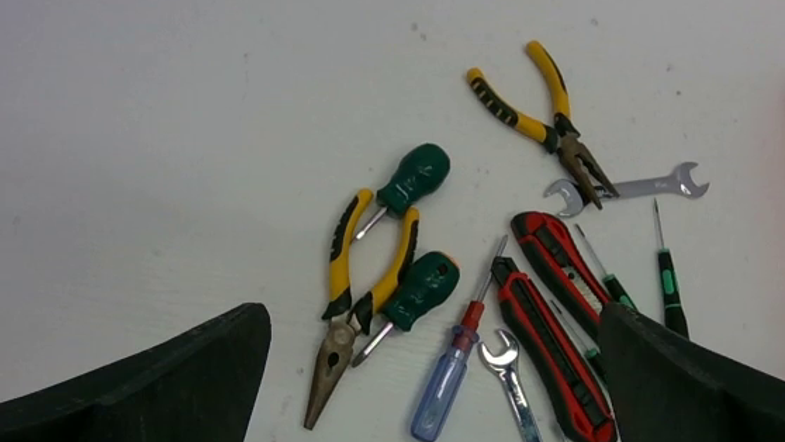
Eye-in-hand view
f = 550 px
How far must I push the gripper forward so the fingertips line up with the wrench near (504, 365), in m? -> 0.107 m
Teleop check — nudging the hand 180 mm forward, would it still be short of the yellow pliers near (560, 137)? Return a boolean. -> True
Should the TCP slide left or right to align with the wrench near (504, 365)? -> Right
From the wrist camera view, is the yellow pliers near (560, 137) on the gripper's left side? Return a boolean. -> False
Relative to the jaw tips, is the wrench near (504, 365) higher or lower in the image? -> Lower
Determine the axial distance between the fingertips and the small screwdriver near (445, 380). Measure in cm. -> 8.6 cm
